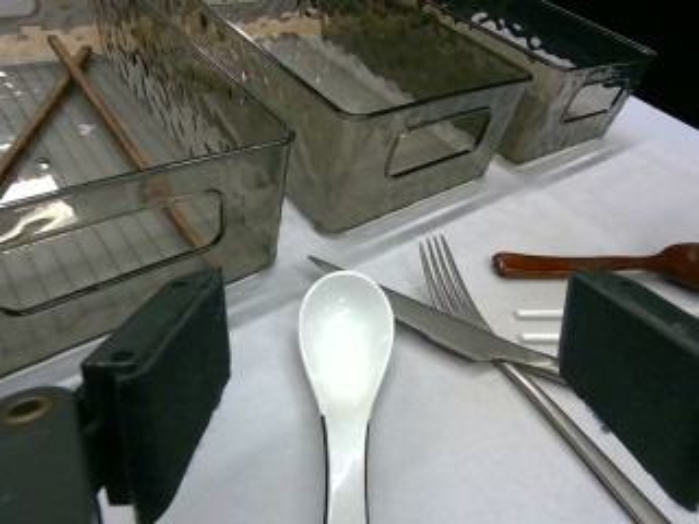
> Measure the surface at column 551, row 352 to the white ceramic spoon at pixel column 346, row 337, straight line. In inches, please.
4.2 inches
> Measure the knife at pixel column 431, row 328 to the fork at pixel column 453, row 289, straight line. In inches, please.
1.5 inches
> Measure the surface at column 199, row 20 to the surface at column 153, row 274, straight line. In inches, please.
7.1 inches
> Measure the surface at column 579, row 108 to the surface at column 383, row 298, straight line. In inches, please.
10.0 inches
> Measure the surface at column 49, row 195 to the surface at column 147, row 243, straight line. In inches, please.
3.7 inches
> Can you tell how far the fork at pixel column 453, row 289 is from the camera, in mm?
255 millimeters
